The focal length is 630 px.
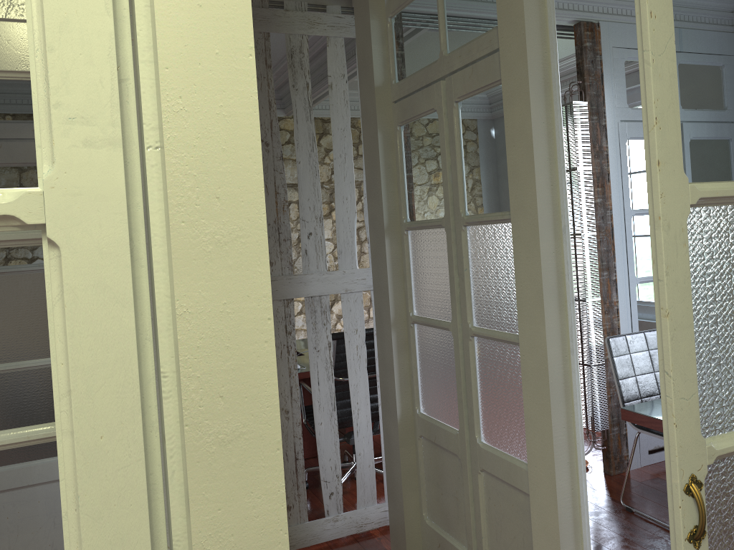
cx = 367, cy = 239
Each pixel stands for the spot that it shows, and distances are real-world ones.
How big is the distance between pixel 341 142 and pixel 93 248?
273 cm

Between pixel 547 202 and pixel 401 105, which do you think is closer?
pixel 547 202

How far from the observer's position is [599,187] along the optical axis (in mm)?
3883

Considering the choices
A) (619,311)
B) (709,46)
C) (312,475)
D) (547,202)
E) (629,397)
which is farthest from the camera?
(312,475)

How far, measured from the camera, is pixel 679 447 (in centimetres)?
102

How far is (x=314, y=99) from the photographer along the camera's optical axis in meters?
5.50

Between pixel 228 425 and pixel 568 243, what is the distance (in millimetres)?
1526

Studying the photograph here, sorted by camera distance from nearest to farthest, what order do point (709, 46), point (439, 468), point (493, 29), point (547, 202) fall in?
point (709, 46) < point (547, 202) < point (493, 29) < point (439, 468)

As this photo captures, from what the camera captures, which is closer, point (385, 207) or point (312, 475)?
point (385, 207)

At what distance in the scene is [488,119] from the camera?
90.2 inches

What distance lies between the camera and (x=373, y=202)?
119 inches

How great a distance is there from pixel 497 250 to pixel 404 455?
3.96 ft

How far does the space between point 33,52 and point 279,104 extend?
18.4 ft

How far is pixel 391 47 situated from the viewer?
9.68ft

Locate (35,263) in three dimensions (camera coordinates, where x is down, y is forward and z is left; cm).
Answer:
(11, 274, 143)

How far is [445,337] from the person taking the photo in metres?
2.68

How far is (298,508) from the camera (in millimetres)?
3187

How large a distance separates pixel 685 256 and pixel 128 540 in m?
0.90

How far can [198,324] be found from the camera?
649 mm

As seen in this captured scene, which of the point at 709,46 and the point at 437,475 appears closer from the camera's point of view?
the point at 709,46

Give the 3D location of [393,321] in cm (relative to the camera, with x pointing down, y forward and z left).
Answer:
(38, 295, -12)

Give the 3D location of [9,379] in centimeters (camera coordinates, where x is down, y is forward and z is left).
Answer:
(60, 269, 152)

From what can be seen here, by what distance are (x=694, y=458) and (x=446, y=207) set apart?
1.63 meters
